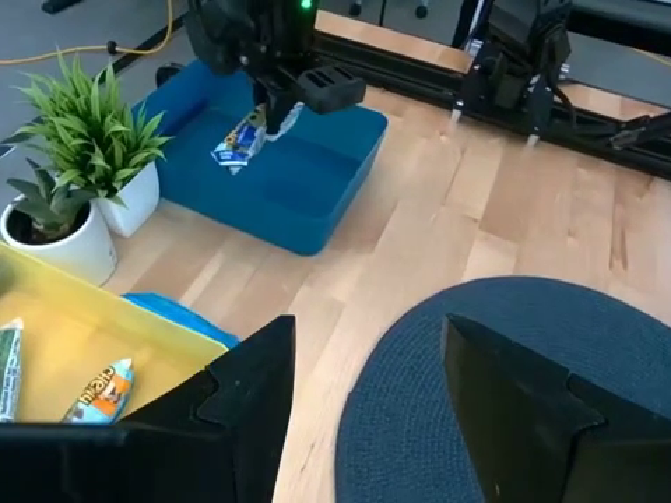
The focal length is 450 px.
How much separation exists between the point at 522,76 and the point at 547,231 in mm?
216

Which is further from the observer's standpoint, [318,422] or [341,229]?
[341,229]

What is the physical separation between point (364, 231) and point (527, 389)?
42.8 centimetres

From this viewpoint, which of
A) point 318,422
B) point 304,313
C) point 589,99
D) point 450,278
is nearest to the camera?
point 318,422

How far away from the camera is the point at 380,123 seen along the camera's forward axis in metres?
0.517

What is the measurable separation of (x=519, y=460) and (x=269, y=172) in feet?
1.614

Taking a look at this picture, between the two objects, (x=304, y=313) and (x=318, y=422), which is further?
(x=304, y=313)

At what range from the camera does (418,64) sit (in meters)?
0.695

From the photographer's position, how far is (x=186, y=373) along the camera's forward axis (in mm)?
374

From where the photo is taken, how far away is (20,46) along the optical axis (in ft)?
7.334

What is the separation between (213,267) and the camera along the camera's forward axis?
0.446 meters

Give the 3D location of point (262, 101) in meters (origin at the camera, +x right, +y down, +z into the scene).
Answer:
(-0.073, -0.147, 0.442)

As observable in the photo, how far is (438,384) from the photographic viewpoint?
0.392m

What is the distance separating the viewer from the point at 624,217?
55.0 cm

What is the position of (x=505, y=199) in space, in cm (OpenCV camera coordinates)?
(20.2, -6.2, 54.9)

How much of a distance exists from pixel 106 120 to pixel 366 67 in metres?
0.449

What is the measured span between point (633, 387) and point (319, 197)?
35.2cm

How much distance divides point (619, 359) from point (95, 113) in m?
0.506

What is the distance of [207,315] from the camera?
1.351 feet

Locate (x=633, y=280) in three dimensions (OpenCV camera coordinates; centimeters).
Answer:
(31.5, 3.0, 49.0)

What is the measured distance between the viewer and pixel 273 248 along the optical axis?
0.469 m

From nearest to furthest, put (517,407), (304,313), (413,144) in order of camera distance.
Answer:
(517,407)
(304,313)
(413,144)
